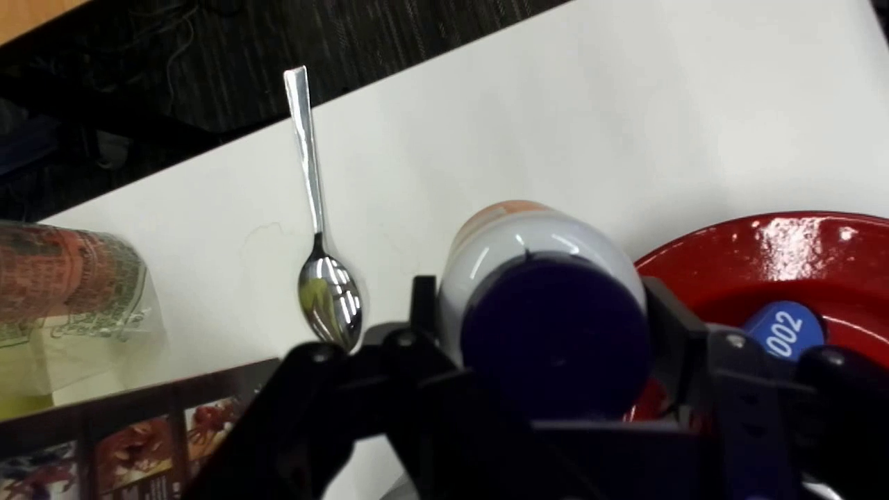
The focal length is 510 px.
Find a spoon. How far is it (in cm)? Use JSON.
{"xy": [328, 294], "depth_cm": 33.8}
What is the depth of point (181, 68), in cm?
135.3
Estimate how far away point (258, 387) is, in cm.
33.0
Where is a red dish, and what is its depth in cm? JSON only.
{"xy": [807, 257], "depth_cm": 25.4}
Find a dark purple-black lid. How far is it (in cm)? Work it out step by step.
Location: (553, 335)
Edges: (461, 335), (648, 335)
Size in the image = 648 − 461 = 187 px
Real size ≈ 5.1 cm
Depth = focal length × real size ÷ size in the image = 510 × 5.1 ÷ 187 = 13.9 cm
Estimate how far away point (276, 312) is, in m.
0.356
